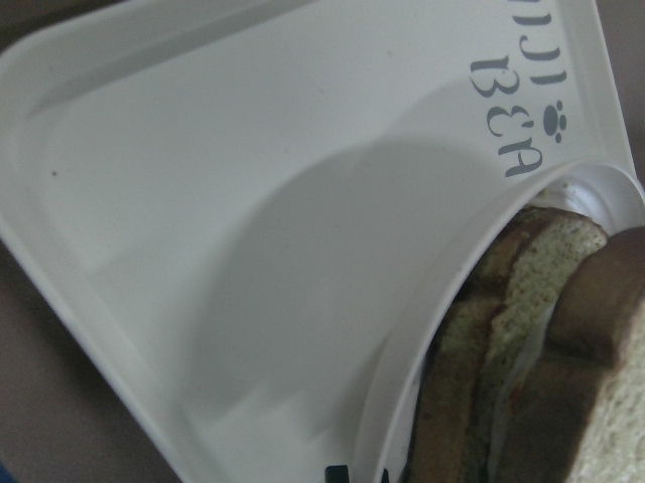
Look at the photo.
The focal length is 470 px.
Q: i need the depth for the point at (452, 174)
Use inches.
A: approximately 7.8 inches
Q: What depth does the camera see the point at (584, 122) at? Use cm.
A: approximately 24.6 centimetres
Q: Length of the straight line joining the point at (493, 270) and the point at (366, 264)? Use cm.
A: approximately 5.6 centimetres
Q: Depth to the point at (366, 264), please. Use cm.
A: approximately 17.8 centimetres
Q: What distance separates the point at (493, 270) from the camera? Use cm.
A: approximately 13.3 centimetres
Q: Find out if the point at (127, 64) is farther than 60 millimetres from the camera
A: yes
